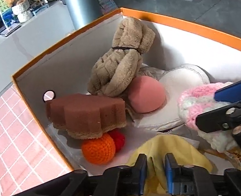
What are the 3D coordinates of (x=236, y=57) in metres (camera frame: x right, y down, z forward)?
(0.142, -0.053, 0.213)

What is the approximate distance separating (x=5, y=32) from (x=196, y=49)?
150.1 cm

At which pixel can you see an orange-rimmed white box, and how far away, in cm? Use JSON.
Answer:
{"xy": [197, 29], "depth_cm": 23.7}

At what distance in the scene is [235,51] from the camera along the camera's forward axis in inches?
8.22

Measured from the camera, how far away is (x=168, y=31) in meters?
0.28

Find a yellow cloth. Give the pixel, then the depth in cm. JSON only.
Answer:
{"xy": [171, 146], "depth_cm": 14.1}

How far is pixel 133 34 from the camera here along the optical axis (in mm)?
251

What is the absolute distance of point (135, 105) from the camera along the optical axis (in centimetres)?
25.5

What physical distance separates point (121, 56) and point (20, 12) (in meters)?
1.42

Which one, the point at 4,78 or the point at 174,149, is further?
the point at 4,78

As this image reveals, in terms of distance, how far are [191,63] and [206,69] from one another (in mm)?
26

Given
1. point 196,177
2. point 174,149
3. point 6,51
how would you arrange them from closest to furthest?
point 196,177, point 174,149, point 6,51

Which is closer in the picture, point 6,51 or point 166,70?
point 166,70

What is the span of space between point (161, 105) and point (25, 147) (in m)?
0.22

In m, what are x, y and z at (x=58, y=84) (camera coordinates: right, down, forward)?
(-0.096, -0.022, 0.293)

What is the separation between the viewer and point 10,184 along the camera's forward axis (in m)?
0.24

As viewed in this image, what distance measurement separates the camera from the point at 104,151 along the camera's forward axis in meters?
0.21

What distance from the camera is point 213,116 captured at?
13.7 centimetres

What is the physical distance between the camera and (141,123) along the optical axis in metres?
0.25
